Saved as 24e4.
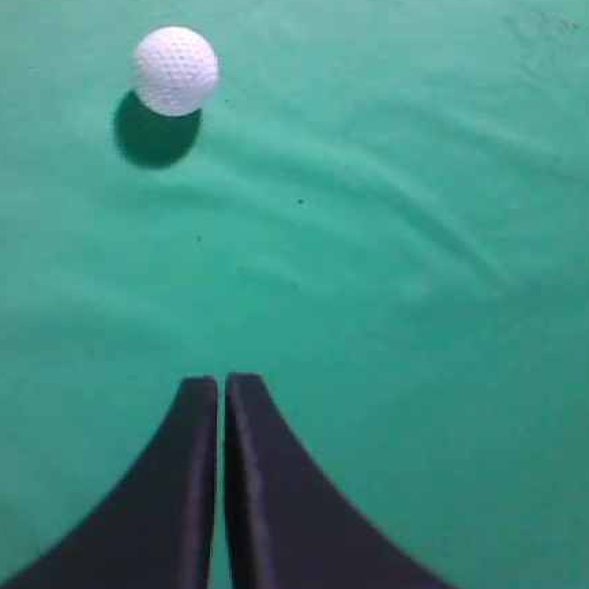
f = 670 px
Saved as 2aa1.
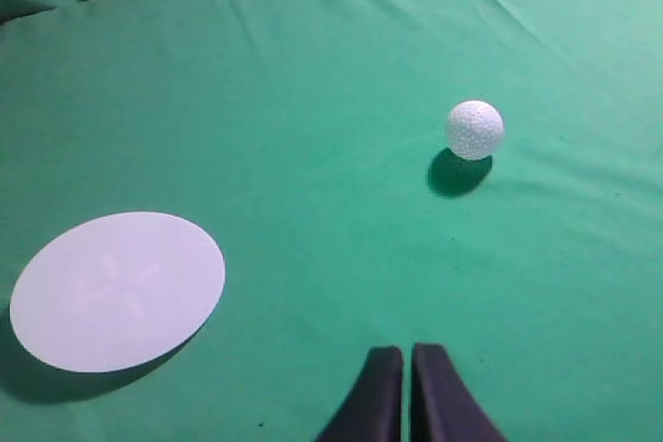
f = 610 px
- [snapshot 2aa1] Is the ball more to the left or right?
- Right.
